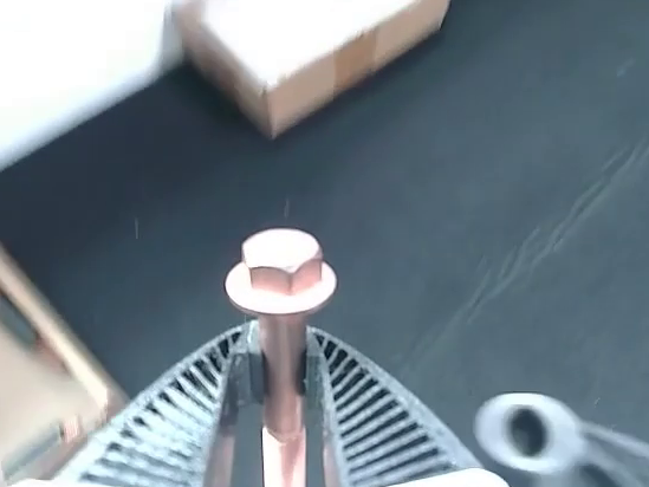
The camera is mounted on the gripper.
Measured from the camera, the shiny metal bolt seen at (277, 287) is 0.108 m away.
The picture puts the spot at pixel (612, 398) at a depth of 0.320 m.
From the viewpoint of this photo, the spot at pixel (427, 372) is 0.321 m away.
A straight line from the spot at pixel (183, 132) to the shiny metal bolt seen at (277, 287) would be 0.302 m long.
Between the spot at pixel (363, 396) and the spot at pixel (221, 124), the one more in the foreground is the spot at pixel (363, 396).
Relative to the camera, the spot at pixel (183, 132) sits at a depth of 0.383 m.
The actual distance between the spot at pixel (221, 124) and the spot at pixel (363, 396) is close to 0.321 m.
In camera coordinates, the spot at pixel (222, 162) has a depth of 0.374 m.
